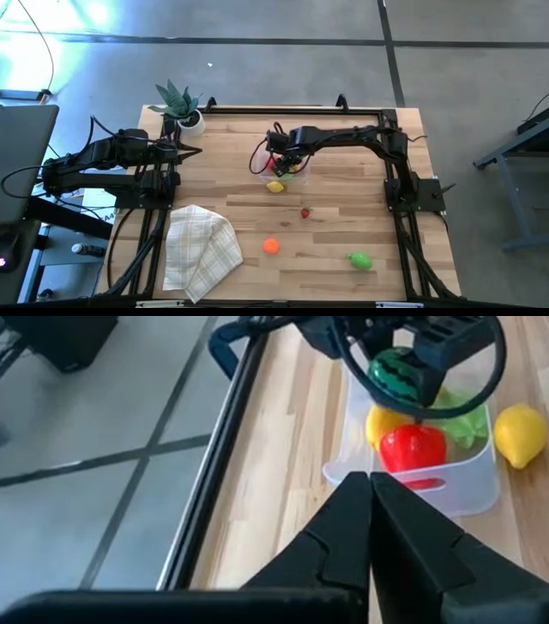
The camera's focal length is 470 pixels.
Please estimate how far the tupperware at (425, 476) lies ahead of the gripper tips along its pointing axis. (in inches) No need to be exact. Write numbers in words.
nine inches
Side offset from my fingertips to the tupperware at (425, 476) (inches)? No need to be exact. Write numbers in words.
two inches to the right
